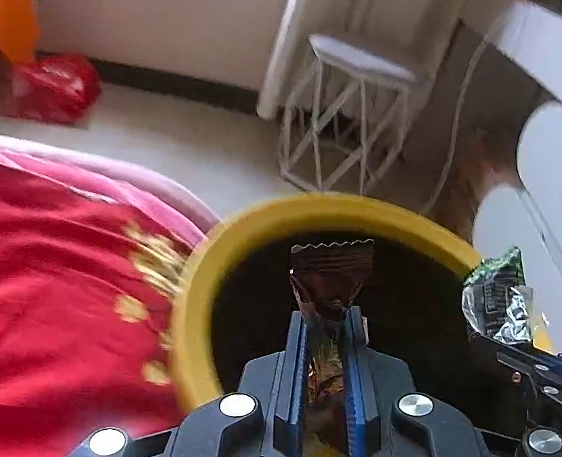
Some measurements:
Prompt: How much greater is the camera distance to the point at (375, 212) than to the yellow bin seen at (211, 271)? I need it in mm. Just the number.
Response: 92

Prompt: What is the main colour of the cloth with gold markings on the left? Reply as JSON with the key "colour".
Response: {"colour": "red"}

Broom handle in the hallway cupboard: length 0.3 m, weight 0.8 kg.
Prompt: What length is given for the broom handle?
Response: 0.3 m

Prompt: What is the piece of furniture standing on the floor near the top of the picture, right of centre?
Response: It is a white stool with crossed supports between its legs.

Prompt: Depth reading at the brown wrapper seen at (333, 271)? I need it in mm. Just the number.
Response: 105

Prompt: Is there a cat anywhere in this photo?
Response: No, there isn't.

